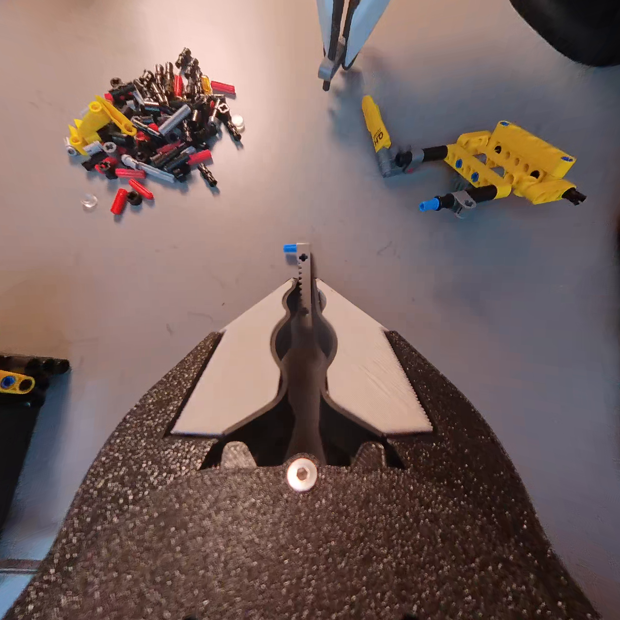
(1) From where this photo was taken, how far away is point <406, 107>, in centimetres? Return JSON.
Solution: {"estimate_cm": 18.8}
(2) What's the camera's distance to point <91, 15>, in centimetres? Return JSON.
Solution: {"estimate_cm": 18.5}
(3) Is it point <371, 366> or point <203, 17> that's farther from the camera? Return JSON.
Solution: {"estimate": "point <203, 17>"}
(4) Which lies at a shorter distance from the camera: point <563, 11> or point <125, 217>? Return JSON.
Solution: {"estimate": "point <125, 217>"}
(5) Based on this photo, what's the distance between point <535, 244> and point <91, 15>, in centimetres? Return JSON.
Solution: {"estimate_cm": 34.7}
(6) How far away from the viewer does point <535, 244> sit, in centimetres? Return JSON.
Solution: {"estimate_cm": 17.1}
